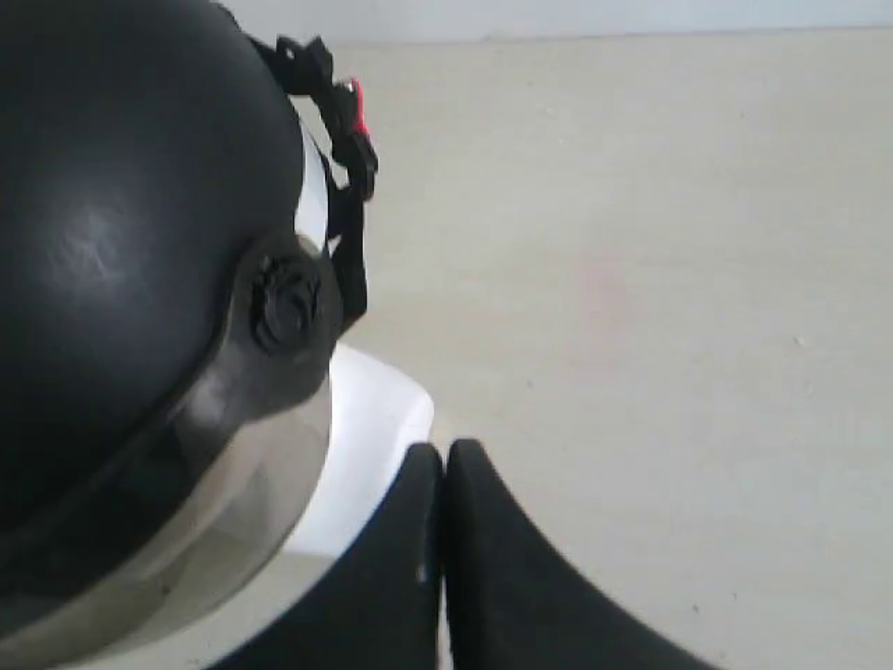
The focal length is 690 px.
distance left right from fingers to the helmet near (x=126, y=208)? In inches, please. left by 3.2 in
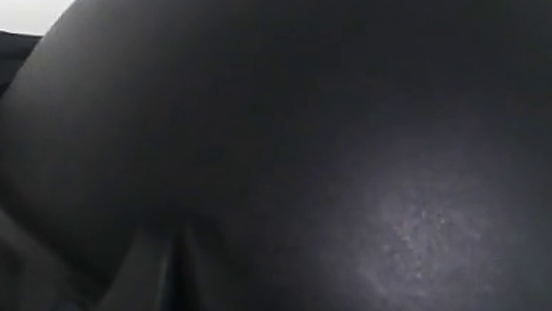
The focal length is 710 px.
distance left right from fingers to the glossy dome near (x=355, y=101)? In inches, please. right by 1.0 in
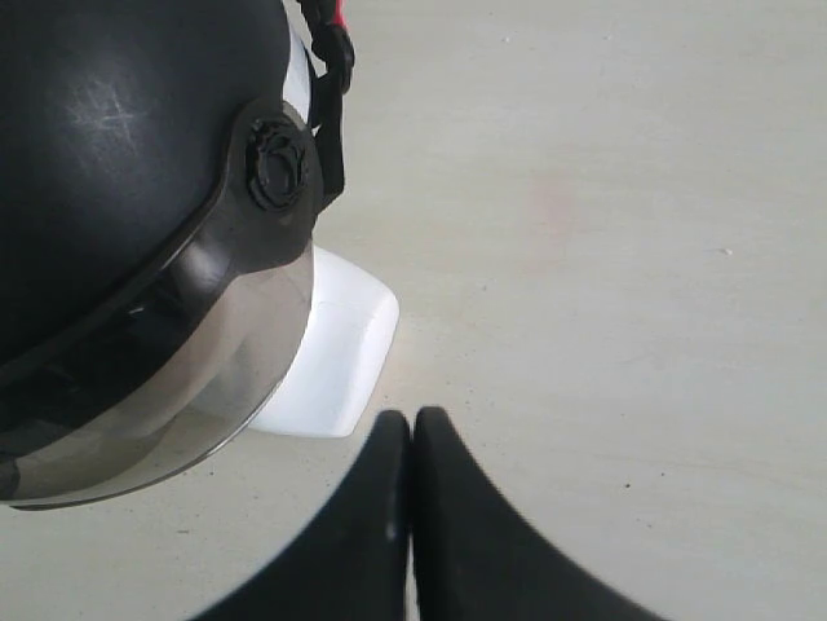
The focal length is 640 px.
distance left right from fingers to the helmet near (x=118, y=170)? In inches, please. left by 3.3 in
